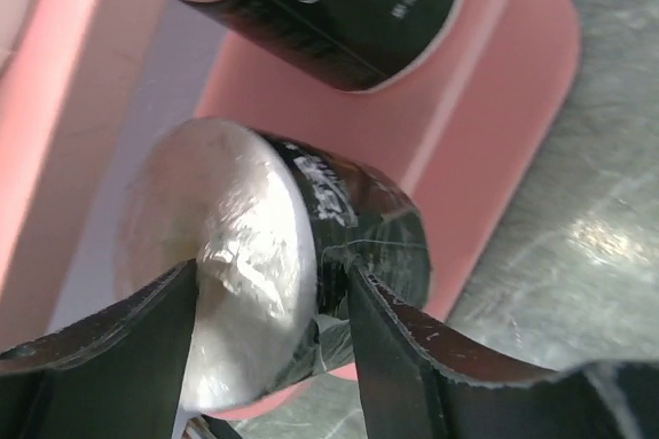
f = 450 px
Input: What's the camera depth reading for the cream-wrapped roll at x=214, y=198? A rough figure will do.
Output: Around 6 inches.
